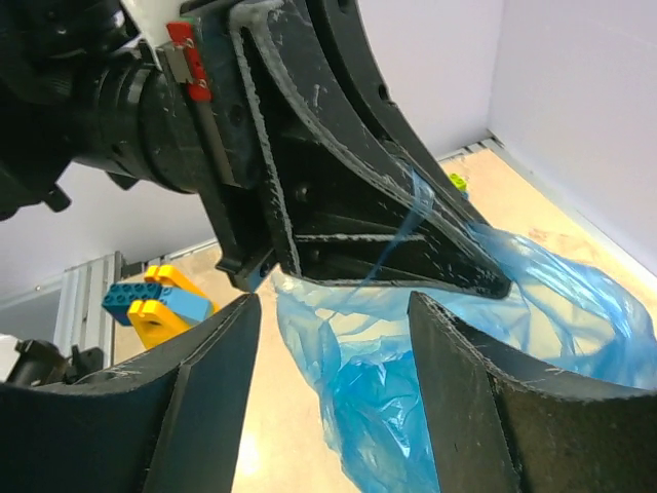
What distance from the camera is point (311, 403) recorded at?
486 millimetres

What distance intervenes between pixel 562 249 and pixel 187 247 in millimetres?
633

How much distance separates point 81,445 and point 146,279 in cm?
46.4

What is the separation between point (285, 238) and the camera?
14.9cm

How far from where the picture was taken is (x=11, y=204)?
0.600ft

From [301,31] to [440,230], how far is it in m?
0.073

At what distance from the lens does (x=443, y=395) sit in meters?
0.100

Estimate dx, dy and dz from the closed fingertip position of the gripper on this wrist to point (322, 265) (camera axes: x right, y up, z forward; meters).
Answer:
(-0.004, 0.013, 0.010)

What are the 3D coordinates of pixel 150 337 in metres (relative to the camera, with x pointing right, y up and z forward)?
(-0.221, -0.100, 0.477)

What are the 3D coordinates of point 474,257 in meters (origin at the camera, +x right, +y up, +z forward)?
(0.046, -0.002, 0.134)

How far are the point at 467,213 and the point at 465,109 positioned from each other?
27.33 inches

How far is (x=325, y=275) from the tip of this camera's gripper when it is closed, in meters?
0.014

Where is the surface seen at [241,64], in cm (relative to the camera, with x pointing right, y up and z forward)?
(-2.6, 5.1, 10.8)

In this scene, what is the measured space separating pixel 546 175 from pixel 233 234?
67.0 centimetres

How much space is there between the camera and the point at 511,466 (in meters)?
0.064

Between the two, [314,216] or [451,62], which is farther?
[451,62]

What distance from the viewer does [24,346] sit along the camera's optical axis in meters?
0.412

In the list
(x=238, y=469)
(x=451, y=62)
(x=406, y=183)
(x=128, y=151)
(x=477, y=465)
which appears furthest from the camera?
(x=451, y=62)

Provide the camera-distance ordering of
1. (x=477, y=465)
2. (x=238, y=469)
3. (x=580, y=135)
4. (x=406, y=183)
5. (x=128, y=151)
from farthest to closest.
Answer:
(x=580, y=135)
(x=238, y=469)
(x=128, y=151)
(x=406, y=183)
(x=477, y=465)

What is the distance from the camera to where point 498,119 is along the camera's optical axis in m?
0.756

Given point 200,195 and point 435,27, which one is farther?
point 435,27

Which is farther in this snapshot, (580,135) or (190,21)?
(580,135)

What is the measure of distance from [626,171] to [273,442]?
569mm

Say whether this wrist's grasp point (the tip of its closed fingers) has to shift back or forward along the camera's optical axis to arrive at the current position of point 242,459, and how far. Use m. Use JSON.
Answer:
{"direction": "forward", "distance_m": 0.306}

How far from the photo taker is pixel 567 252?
57.1 cm

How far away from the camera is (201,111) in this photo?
115 mm

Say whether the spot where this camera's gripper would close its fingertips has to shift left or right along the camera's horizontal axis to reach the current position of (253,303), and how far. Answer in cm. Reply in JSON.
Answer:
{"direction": "left", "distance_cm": 2.6}
